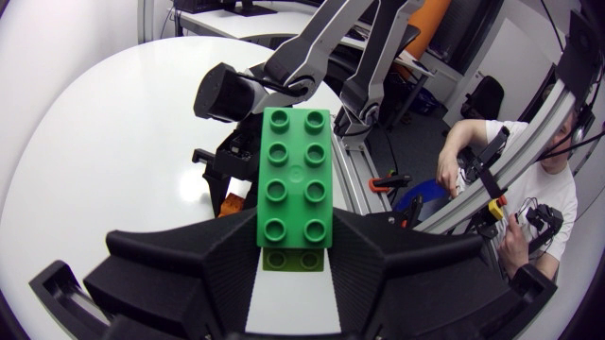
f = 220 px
To pick up the green brick @ (295, 166), how wide is it across?
A: 1.3 inches B: 0.8 inches
-> A
Quick one: depth of the green brick @ (295, 166)?
A: 3.7 inches B: 8.2 inches
-> A
